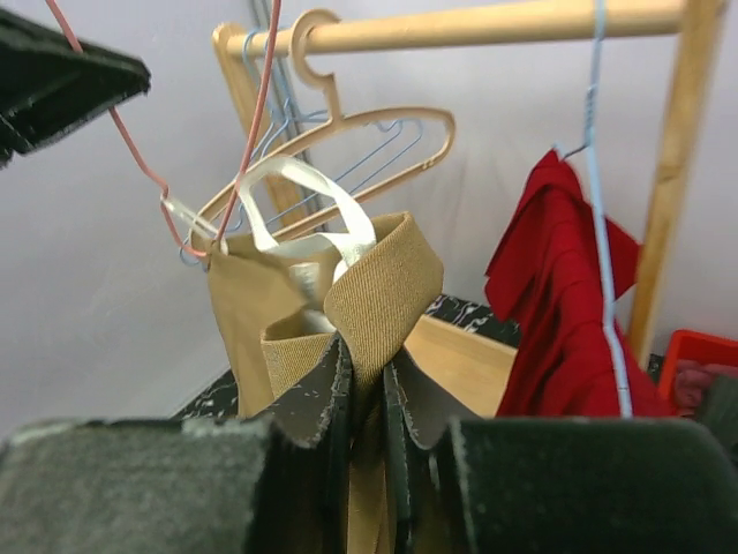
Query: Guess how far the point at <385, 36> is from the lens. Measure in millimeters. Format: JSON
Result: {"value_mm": 411}
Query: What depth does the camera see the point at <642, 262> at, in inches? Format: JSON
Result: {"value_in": 14.5}
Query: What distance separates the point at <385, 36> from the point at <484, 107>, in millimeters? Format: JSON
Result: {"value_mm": 324}
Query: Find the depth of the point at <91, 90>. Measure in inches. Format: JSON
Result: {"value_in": 10.7}
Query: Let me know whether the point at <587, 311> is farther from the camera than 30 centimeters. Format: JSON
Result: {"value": true}
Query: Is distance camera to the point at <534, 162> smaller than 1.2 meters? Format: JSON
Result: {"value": true}
